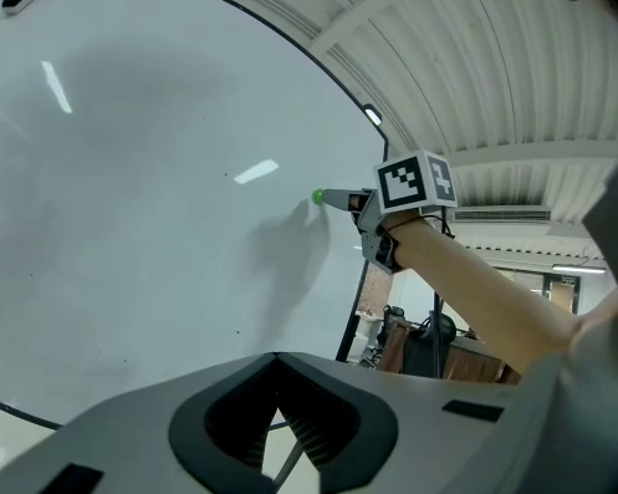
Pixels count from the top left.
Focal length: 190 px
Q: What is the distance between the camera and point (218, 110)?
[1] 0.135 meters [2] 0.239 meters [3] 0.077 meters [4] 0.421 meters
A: 2
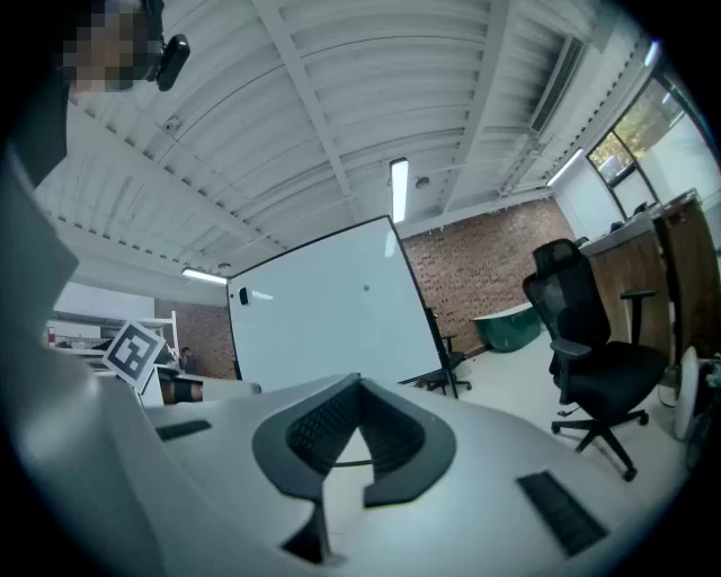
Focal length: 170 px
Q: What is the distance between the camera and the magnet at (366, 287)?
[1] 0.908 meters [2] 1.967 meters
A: 1
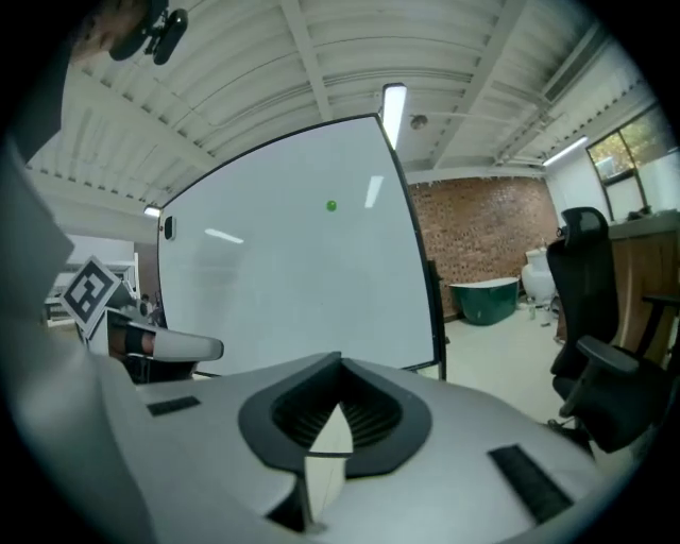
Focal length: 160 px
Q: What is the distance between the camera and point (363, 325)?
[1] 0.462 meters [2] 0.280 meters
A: 1
